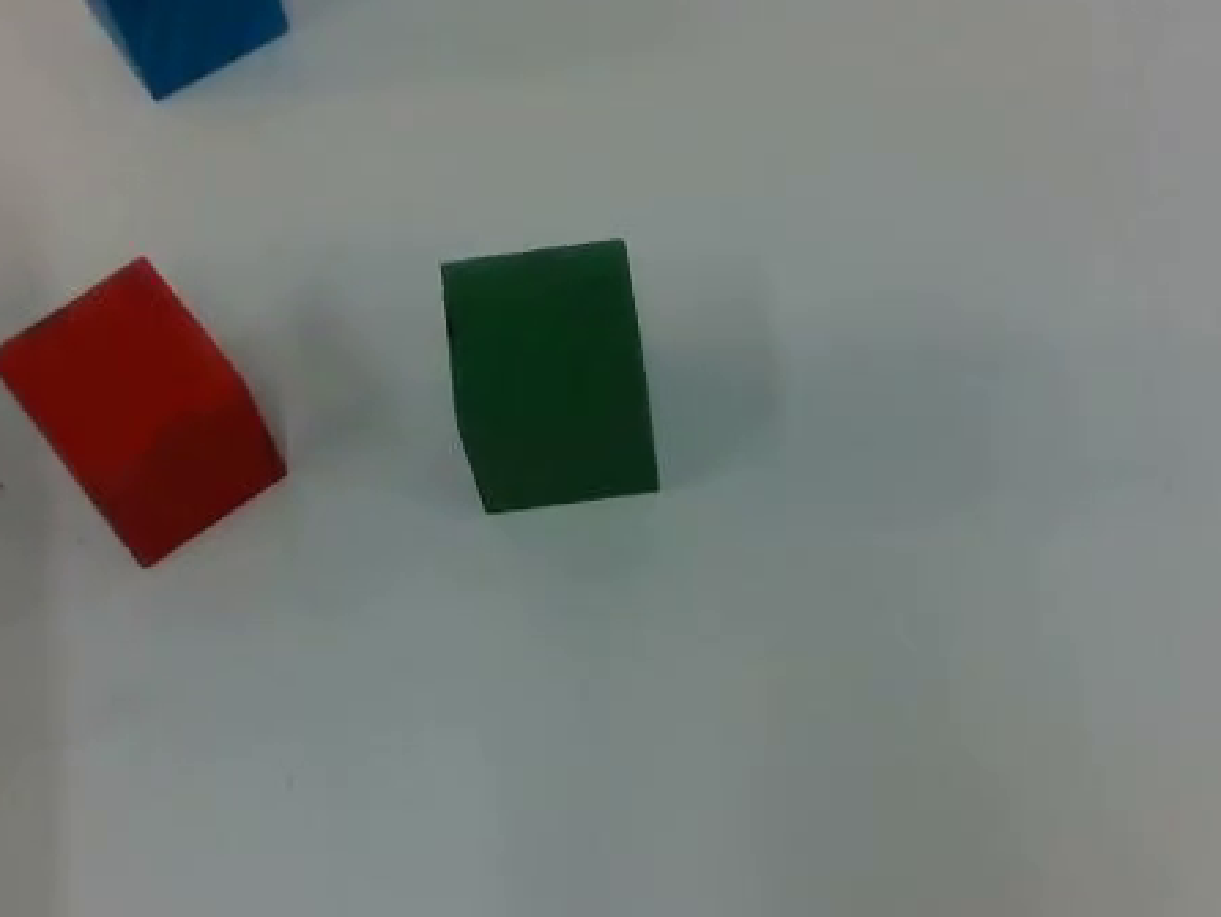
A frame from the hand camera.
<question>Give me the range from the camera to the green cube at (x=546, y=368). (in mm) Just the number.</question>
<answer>417</answer>
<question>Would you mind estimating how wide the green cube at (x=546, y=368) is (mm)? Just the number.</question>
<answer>49</answer>
